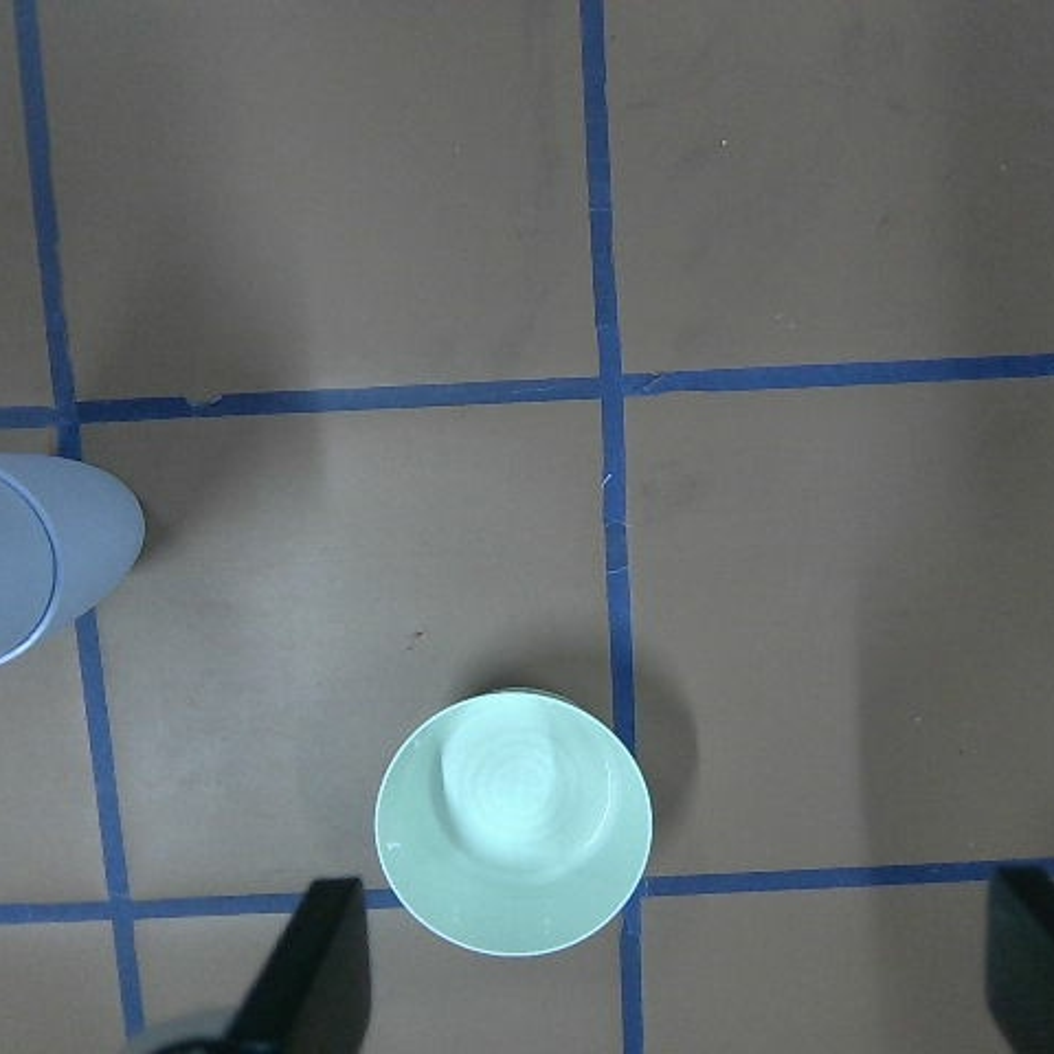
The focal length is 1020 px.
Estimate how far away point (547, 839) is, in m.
0.485
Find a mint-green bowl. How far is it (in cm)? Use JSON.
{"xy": [514, 817], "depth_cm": 48.3}
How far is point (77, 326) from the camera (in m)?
0.452
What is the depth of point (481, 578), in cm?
46.9
